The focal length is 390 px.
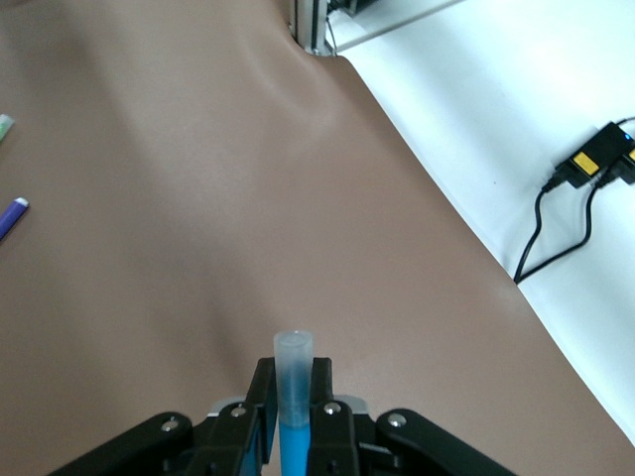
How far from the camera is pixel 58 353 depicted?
43.3cm

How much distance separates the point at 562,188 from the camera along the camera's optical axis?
540mm

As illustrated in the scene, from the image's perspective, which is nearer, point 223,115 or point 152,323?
point 152,323

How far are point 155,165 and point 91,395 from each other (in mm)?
289

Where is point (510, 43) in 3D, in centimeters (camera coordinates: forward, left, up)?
(62.3, -31.3, 32.2)

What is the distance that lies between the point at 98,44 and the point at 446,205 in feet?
1.843

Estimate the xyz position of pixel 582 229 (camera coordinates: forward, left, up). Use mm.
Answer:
(521, -360, 14)

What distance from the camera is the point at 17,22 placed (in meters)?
0.573

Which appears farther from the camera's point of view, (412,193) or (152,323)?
(412,193)

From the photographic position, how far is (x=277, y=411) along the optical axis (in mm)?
150

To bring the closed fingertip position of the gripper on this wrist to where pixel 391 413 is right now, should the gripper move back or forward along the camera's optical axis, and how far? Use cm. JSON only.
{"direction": "back", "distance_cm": 5.1}

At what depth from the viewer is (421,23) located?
628 mm

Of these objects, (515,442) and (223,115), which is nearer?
(515,442)

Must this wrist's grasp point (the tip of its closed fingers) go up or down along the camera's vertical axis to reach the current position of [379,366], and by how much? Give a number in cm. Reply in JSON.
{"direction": "down", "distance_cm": 8.8}

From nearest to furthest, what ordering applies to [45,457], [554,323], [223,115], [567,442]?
[45,457]
[567,442]
[554,323]
[223,115]

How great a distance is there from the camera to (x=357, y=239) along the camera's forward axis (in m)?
0.494

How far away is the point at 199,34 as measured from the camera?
1.914 feet

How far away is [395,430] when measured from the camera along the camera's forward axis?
104 millimetres

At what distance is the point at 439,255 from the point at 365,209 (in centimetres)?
11.1

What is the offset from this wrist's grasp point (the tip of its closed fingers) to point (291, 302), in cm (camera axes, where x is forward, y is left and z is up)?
(30.1, 2.4, -1.7)

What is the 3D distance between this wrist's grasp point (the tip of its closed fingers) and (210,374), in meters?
0.307

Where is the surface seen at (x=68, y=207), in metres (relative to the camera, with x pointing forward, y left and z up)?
(0.488, 0.321, 0.041)

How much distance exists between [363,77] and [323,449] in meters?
0.583

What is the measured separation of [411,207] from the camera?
0.512 metres

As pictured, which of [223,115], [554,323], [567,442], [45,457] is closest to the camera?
[45,457]

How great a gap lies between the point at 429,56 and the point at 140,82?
442mm

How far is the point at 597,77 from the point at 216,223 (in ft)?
2.081
